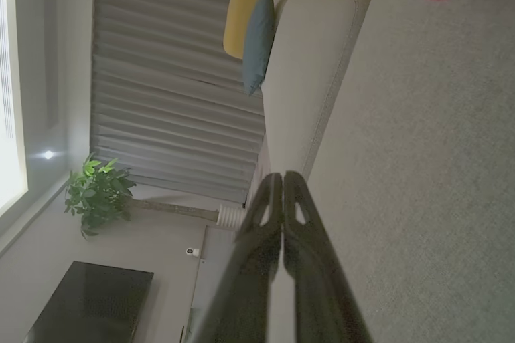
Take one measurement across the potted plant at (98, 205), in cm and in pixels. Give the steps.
Real size ≈ 73.8 cm
Opposite edges: (95, 235), (103, 166)
Size in the image = √((103 − 95)² + (235 − 166)²) = 69 px
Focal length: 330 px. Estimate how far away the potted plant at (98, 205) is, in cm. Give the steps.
Depth = focal length × real size ÷ size in the image = 330 × 73.8 ÷ 69 = 353.0 cm
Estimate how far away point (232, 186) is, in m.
4.508
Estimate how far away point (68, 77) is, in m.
3.637
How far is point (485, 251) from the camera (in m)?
0.163
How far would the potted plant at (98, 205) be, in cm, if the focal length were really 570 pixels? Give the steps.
Depth = focal length × real size ÷ size in the image = 570 × 73.8 ÷ 69 = 609.7 cm
